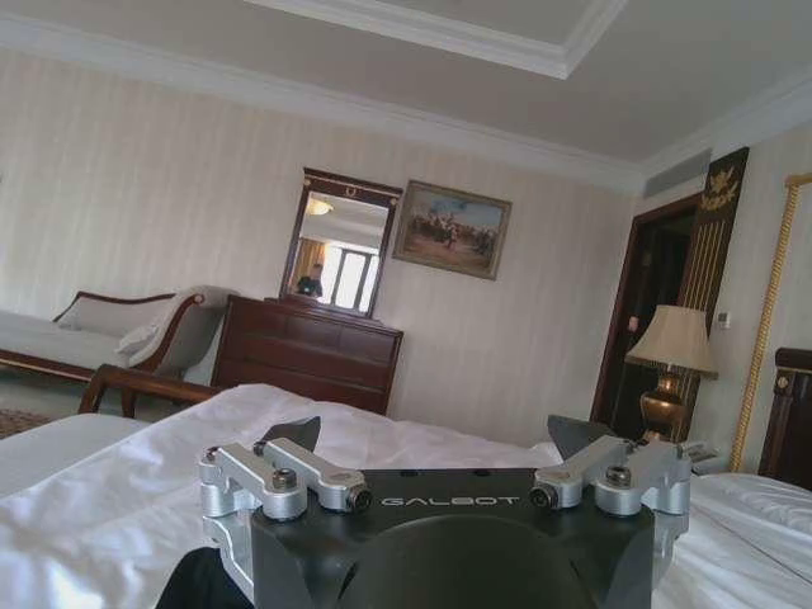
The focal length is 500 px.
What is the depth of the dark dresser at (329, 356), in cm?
317.9
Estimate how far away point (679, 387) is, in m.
2.66
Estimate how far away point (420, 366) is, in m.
3.70
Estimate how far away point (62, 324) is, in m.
3.42
